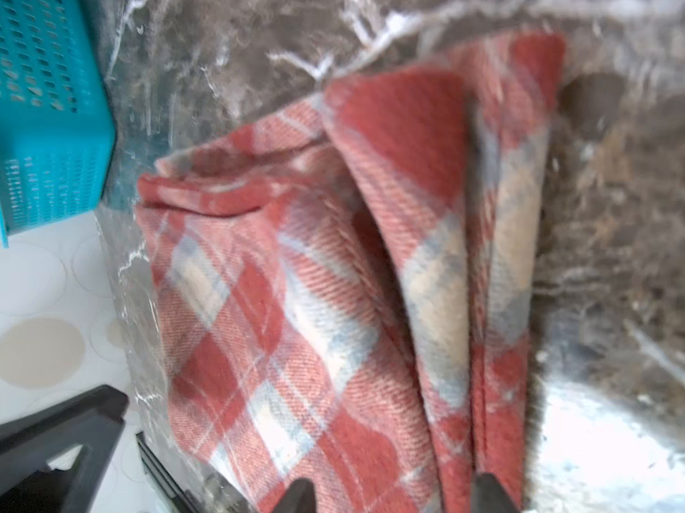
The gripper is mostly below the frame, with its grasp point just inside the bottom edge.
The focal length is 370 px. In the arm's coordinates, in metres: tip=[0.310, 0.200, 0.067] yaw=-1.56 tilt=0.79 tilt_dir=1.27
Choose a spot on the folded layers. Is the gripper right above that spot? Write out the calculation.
Folded layers: at (467, 301)
Going straight down, the gripper lands at: (458, 437)
Error right in the image ≈ 0.000 m
Error up in the image ≈ 0.042 m
Image right, in the arm's axes = (cos(yaw), sin(yaw)) = (cos(-1.56), sin(-1.56)) = (0.011, -1.000)
Image up, in the arm's axes = (-sin(yaw), cos(yaw)) = (1.000, 0.011)
Move = error right × image right + error up × image up = 0.000 × (0.011, -1.000) + 0.042 × (1.000, 0.011) = (0.042, 0.000) m
Goal = tip + move = (0.310, 0.200) + (0.042, 0.000) = (0.352, 0.200) m
Distance to move = √(0.042² + 0.000²) = 0.042 m
Lined up (within 0.02 m)? 0.042 ≥ 0.02, so no
